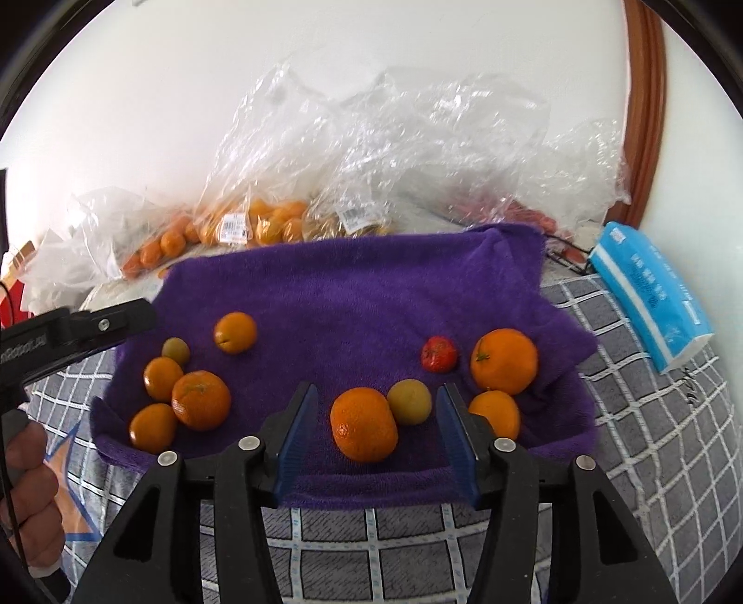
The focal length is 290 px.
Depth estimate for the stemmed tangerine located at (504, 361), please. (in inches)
6
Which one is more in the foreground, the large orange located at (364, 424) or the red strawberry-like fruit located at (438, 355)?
large orange
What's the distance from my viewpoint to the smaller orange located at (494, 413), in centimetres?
14
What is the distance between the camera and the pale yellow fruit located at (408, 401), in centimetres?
15
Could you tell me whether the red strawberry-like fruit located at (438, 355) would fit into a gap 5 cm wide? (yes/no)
yes
